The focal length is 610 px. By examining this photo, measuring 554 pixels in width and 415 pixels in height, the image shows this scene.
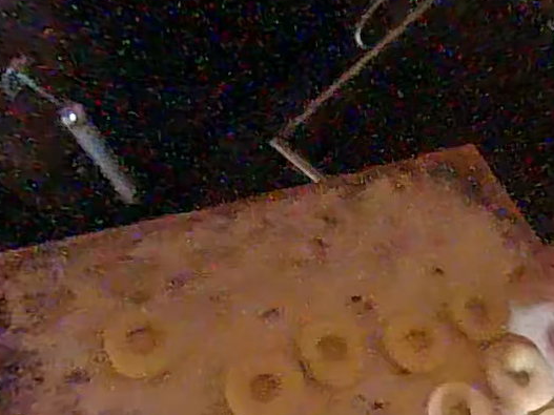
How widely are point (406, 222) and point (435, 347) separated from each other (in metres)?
0.15

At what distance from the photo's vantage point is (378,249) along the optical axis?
2.198ft

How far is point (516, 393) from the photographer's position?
0.59 meters

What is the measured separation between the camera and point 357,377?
0.59 metres

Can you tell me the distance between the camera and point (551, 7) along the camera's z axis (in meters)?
0.84

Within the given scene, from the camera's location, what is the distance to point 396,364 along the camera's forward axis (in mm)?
594

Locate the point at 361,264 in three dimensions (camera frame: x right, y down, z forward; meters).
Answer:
(0.094, 0.063, 0.659)

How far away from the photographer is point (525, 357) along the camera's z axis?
24.15 inches

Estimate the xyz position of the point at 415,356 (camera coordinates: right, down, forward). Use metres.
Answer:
(0.141, 0.151, 0.599)

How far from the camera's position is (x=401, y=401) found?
57.6cm

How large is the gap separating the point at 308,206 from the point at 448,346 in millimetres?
228

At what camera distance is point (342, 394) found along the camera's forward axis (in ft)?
1.89

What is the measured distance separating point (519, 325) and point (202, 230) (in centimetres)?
36.9

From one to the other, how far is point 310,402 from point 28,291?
28.1 centimetres

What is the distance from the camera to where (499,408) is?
22.86 inches

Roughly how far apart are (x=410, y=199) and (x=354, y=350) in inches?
7.97

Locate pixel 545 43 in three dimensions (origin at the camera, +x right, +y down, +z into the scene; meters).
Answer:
(0.393, -0.240, 0.842)
